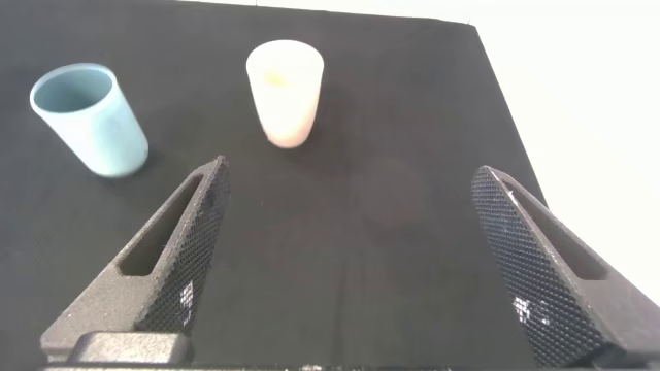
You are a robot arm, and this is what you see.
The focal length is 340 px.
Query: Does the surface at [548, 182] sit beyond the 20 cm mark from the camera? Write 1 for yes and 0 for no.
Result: 1
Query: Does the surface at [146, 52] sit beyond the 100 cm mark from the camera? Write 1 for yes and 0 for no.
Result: 0
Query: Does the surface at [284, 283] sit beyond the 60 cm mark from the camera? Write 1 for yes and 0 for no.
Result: 0
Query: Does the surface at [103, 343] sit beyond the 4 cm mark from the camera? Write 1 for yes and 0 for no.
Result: 1
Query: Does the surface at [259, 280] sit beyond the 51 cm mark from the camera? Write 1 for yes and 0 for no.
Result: 0
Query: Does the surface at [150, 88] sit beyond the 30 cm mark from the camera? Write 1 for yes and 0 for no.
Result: 1
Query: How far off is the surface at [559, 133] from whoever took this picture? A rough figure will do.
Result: 46 cm
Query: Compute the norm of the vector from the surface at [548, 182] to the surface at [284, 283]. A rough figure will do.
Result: 35 cm
